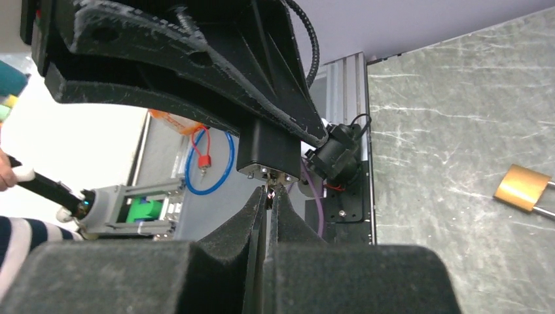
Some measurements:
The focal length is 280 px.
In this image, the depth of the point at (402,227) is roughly 46 cm.
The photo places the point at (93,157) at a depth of 221 cm.
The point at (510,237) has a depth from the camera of 39 cm.
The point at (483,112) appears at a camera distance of 47 cm.
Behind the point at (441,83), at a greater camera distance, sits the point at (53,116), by 151 cm.
